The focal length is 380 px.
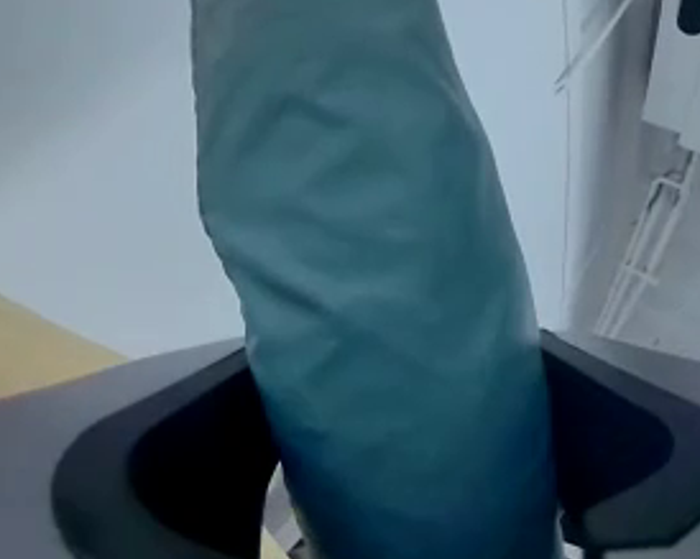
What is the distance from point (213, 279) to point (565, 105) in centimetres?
140.6

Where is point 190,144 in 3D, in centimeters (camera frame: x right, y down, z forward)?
(-21.4, -16.6, 47.4)

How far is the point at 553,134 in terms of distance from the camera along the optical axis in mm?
1299

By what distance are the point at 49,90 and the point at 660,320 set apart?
6.728 m

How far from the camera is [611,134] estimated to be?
79.97 inches

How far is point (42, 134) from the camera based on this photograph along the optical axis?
355mm

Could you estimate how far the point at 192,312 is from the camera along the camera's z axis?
644mm

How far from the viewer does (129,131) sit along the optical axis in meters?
0.416

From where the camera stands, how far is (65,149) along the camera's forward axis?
38.1 cm

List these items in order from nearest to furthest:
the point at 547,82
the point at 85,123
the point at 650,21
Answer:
the point at 85,123 → the point at 547,82 → the point at 650,21

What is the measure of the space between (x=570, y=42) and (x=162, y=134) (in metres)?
1.336

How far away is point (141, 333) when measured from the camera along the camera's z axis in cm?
60.2

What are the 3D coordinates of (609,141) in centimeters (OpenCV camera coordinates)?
(168.3, -79.5, 205.5)

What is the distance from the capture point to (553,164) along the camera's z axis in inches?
57.12

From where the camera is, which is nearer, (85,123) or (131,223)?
(85,123)

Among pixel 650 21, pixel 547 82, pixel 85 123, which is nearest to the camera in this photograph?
pixel 85 123

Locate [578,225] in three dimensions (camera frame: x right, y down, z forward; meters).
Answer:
(1.547, -0.286, 2.373)

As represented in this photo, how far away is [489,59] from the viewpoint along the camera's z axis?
0.789 m

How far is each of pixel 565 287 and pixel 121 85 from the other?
337.7 centimetres

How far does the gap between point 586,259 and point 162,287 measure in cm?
359.3

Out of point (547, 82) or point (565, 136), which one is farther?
point (565, 136)

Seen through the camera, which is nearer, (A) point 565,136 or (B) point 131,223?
(B) point 131,223

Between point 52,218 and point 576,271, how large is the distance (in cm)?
350.7
